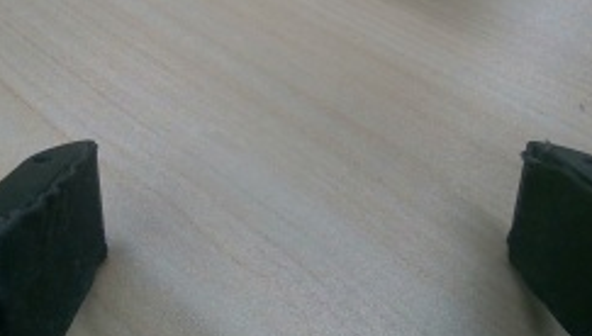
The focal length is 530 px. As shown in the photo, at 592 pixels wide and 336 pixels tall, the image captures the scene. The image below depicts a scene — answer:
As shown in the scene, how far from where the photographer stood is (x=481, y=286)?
0.104 meters

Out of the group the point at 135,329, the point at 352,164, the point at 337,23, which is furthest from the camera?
the point at 337,23

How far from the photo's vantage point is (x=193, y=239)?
0.105m

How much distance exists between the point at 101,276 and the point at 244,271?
2.8 cm

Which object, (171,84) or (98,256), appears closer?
(98,256)

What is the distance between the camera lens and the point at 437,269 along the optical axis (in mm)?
105

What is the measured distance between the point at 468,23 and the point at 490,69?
1.6 centimetres

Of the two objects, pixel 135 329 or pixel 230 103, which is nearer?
pixel 135 329

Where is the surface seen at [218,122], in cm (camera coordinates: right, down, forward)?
(-1.8, -1.0, 11.9)

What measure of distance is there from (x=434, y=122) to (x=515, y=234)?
0.103ft

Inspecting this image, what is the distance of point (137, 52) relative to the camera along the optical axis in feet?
0.423

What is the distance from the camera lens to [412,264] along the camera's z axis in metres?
0.105

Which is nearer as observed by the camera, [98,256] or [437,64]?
[98,256]

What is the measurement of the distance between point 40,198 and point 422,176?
7.8cm

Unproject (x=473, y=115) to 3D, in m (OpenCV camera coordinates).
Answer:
(0.041, -0.012, 0.125)

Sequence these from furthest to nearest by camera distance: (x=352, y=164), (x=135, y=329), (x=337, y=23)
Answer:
1. (x=337, y=23)
2. (x=352, y=164)
3. (x=135, y=329)

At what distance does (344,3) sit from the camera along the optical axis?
0.142 meters

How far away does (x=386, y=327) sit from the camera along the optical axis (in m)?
0.099

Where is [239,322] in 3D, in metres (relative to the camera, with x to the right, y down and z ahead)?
(-0.010, 0.028, 0.097)

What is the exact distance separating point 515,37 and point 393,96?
39mm

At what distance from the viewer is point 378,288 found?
10.2 centimetres

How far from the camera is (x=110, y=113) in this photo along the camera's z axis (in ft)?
0.390
